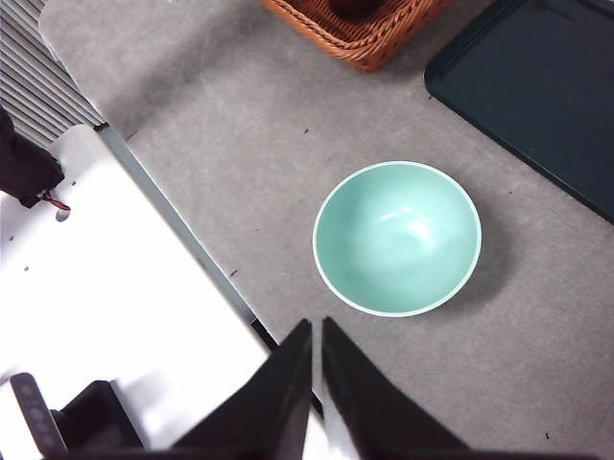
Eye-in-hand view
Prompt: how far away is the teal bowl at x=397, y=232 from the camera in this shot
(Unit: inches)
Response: 14.5 inches

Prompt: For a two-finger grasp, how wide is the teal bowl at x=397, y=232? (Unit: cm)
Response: 11.8 centimeters

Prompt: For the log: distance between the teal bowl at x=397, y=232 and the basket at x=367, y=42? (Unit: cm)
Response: 16.4 centimeters

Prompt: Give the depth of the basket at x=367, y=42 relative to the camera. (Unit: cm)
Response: 37.1 centimeters

